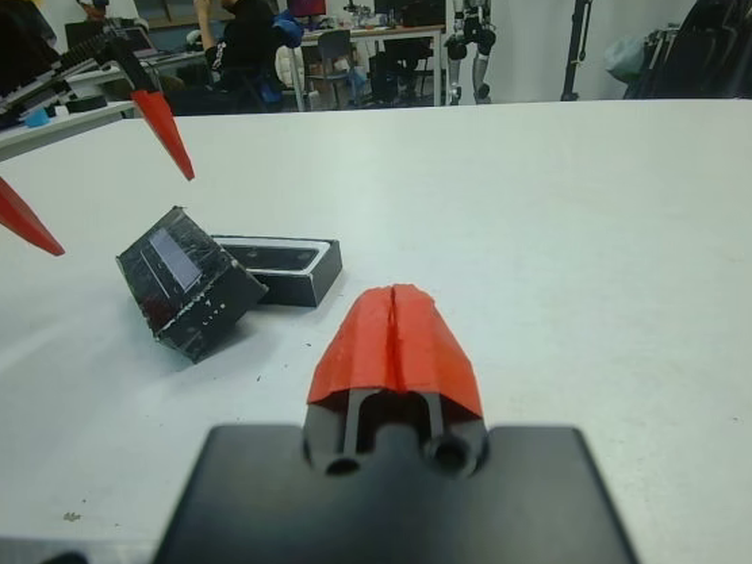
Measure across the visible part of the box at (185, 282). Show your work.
Real size ~ 5.3 cm
Endpoints: (148, 324), (219, 246)
Size in pixels = sqrt((219 - 148)**2 + (324 - 246)**2) = 105 px
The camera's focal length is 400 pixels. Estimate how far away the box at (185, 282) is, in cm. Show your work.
Distance = focal length * real size / size in pixels = 400 * 5.3 / 105 = 20.2 cm
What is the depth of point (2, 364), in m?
0.223
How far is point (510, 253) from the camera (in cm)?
27.2
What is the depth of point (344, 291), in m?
0.252
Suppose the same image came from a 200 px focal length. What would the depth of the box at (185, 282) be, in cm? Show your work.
Distance = focal length * real size / size in pixels = 200 * 5.3 / 105 = 10.1 cm
